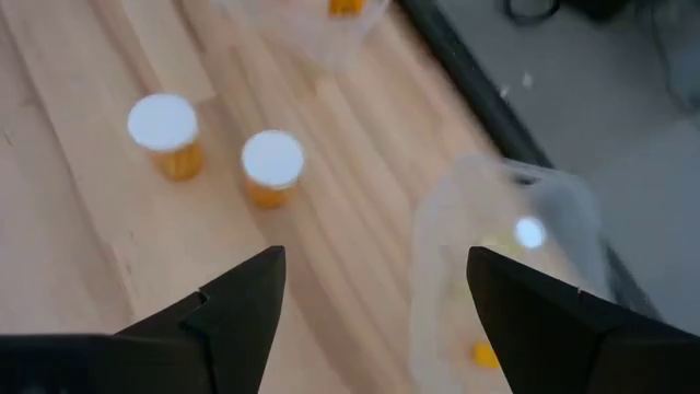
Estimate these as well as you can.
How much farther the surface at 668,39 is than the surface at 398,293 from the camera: 1583 mm.
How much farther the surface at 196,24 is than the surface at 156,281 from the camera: 89 mm.
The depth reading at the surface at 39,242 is 261 mm.
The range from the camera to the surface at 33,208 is 268 mm.
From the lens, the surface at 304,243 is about 314 mm away.
